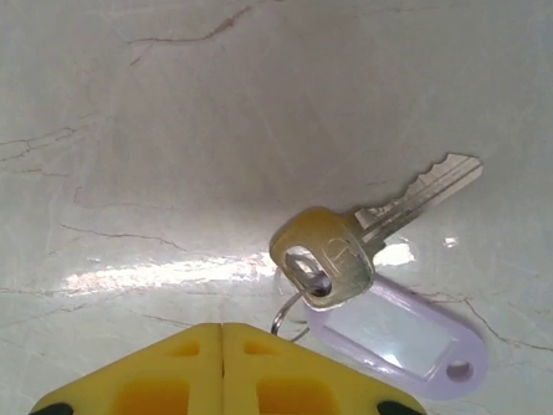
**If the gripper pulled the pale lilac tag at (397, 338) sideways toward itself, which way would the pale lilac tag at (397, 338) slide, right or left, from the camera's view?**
left

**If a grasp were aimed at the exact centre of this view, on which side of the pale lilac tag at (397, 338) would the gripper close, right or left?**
left

